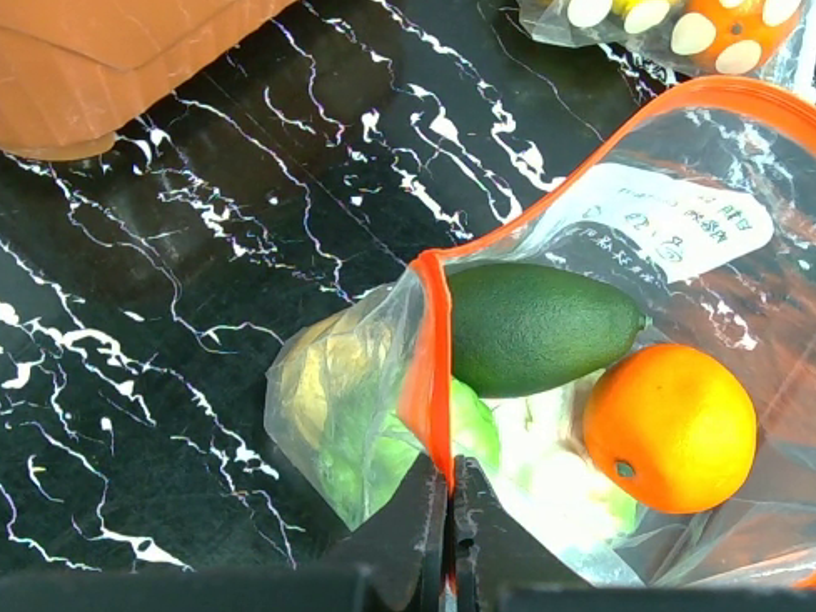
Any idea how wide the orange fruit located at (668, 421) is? 0.071 m
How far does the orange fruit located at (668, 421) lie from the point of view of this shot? 0.261 m
